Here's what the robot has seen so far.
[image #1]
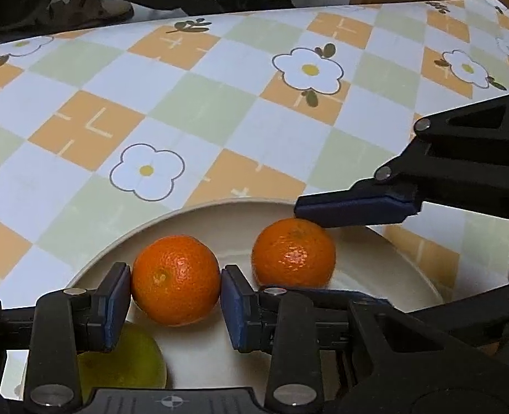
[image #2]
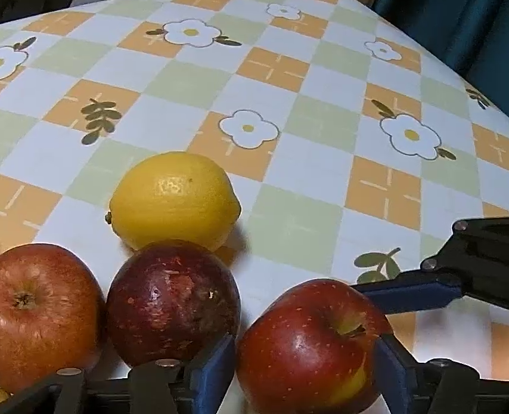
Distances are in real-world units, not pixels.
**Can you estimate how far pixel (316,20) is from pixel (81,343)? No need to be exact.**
41 centimeters.

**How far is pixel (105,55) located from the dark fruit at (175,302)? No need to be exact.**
26 centimeters.

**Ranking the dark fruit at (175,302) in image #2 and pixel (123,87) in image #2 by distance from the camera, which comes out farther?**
Pixel (123,87) in image #2.

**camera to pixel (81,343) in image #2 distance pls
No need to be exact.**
16 centimeters.

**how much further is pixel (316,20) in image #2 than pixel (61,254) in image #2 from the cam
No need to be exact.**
29 centimeters.

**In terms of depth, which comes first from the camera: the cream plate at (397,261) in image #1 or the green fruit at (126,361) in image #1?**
The green fruit.

